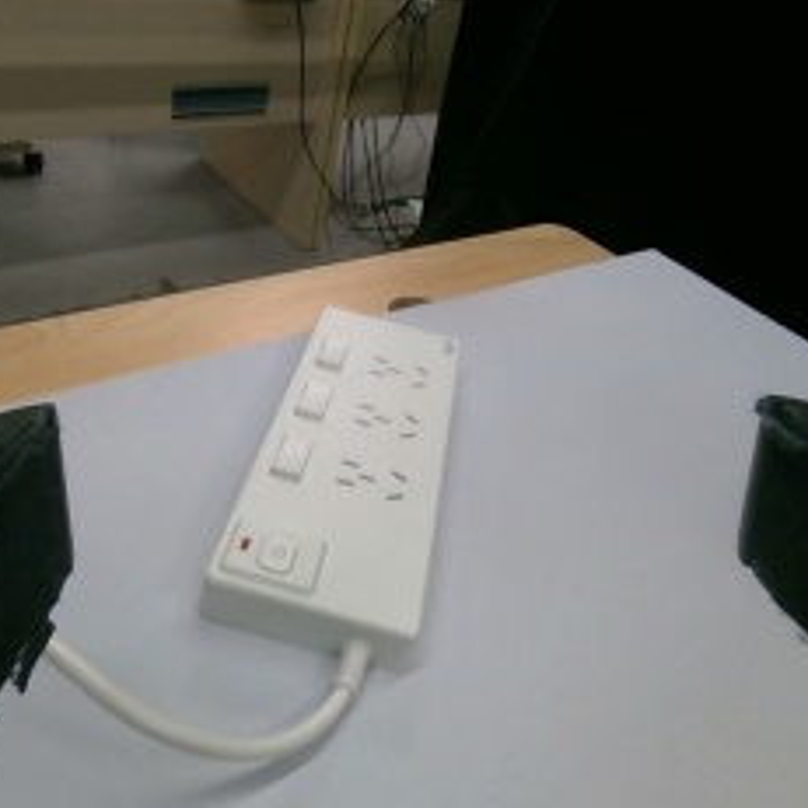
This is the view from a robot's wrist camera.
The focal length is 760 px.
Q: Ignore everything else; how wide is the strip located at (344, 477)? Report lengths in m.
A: ~0.085 m.
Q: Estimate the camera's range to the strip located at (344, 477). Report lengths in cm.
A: ~34.5 cm.
